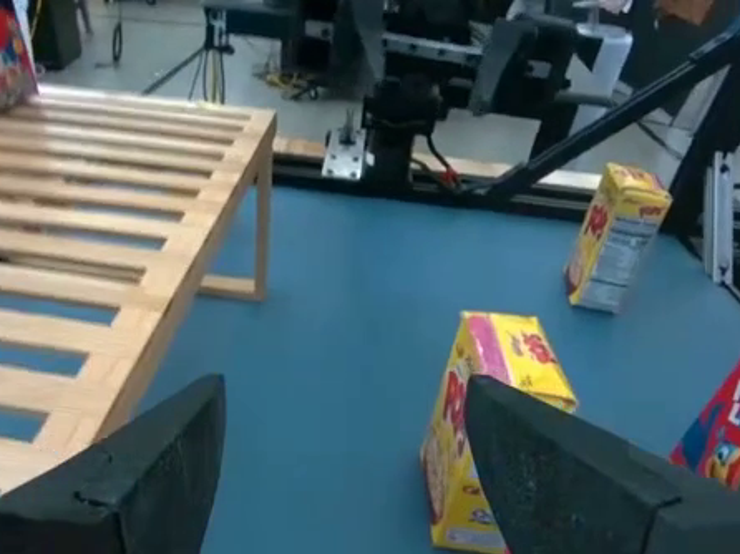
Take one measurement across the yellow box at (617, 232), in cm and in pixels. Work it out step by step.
Actual size ≈ 13.0 cm
Endpoints: (586, 306), (644, 172)
Size in the image = √((644 − 586)² + (306 − 172)²) = 146 px
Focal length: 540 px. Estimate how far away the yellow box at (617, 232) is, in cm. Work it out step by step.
Depth = focal length × actual size / size in the image = 540 × 13.0 / 146 = 48.1 cm
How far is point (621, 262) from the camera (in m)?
0.484
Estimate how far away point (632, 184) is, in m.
0.459
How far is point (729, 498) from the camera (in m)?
0.060
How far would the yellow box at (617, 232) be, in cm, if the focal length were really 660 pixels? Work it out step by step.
Depth = focal length × actual size / size in the image = 660 × 13.0 / 146 = 58.8 cm
